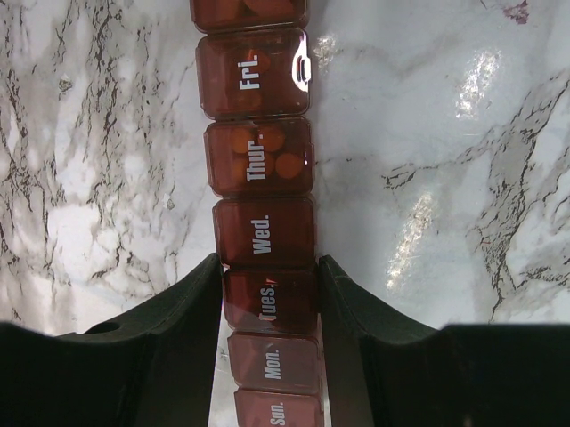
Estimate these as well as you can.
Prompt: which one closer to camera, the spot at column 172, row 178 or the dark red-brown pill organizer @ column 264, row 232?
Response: The dark red-brown pill organizer @ column 264, row 232.

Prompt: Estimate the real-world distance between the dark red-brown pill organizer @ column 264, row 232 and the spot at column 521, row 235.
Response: 10.4 centimeters.

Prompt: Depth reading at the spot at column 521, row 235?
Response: 14.0 centimeters.

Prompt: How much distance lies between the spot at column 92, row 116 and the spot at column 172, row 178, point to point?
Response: 4.6 centimeters.

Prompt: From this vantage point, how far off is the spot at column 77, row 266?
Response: 17.9 centimeters.

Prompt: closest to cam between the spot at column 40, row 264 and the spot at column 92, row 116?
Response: The spot at column 92, row 116.

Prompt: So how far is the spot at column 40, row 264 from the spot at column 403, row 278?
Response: 18.4 centimeters.

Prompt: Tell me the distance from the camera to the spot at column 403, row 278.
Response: 15.3 centimeters.

